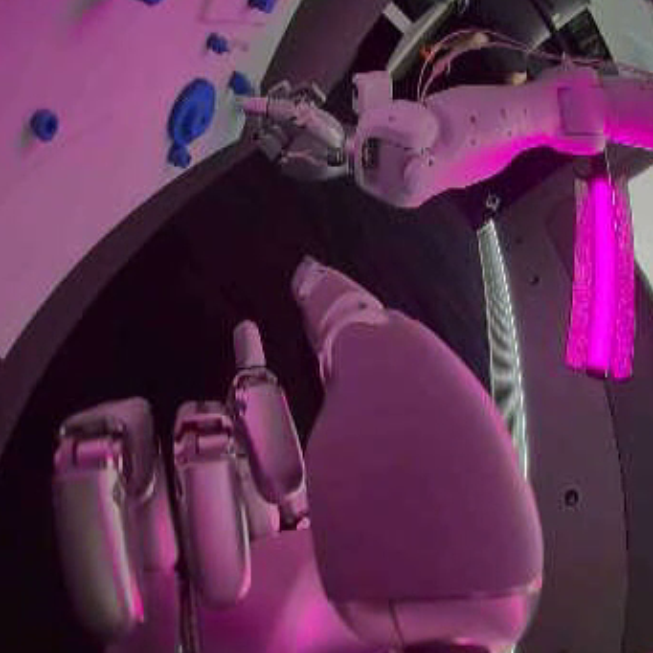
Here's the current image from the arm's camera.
**Question:** which one is more distant point (x=142, y=123) or point (x=179, y=138)
**Answer:** point (x=179, y=138)

**Question:** i need the depth for point (x=110, y=207)
**Answer:** 18.8 centimeters

**Question:** What's the straight distance from point (x=179, y=138) over to point (x=135, y=180)?
**Answer:** 5.6 centimeters

**Question:** Straight-line distance, point (x=236, y=113) to point (x=152, y=129)?
**Answer:** 16.1 centimeters

